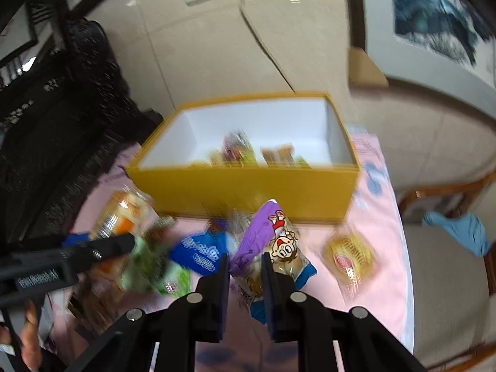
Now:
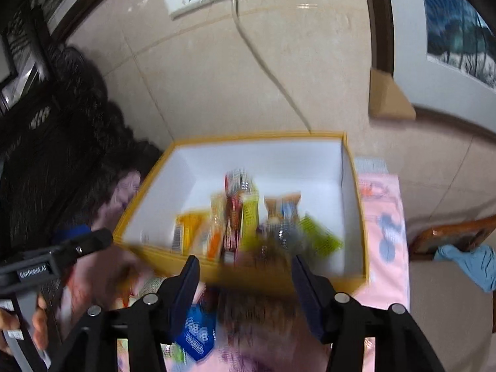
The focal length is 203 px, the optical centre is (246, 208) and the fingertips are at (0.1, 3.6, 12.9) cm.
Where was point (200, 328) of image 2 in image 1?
[209, 247]
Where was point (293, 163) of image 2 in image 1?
[286, 121]
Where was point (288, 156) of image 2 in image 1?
[281, 114]
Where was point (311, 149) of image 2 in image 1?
[300, 107]
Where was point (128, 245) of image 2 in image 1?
[143, 171]
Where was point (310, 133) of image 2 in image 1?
[298, 94]
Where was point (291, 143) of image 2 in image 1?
[283, 102]
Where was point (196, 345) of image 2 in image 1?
[206, 263]
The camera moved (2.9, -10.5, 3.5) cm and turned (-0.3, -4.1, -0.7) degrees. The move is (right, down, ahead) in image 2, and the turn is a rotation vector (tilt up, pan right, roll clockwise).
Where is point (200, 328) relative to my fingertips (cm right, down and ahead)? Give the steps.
Same point in image 1: (209, 247)
Lens distortion: too large to triangulate
Depth ≈ 22.2 cm
Right of the camera ≈ -5.8 cm
Down from the camera ≈ 15.2 cm
From the fingertips = (right, down, depth) - fingertips = (-5.8, 15.2, 22.2) - (0.1, 3.6, 12.9) = (-5.9, 11.6, 9.3) cm
If I closed now, would that point be between the fingertips? no
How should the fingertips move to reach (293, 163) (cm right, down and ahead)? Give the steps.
Same point in image 1: (286, 121)
Lens distortion: too large to triangulate
Depth ≈ 34.9 cm
Right of the camera ≈ 8.4 cm
Down from the camera ≈ -8.0 cm
From the fingertips = (right, down, depth) - fingertips = (8.4, -8.0, 34.9) - (0.1, 3.6, 12.9) = (8.3, -11.6, 22.0) cm
If I closed now, would that point be between the fingertips? no
